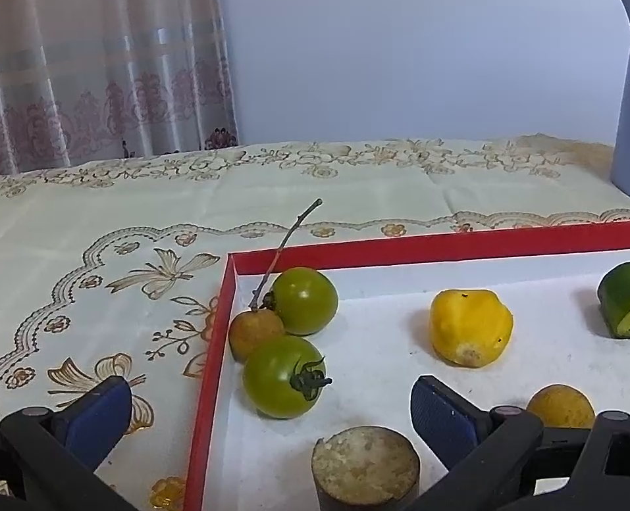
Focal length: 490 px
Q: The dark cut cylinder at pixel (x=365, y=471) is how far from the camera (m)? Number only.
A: 0.144
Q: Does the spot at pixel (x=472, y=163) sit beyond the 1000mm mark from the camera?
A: nope
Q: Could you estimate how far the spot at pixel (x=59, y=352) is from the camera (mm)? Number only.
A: 251
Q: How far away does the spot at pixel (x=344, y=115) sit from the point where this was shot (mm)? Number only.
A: 1214
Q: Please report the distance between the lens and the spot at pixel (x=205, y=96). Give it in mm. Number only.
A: 1267
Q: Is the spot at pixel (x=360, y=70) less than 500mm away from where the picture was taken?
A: nope
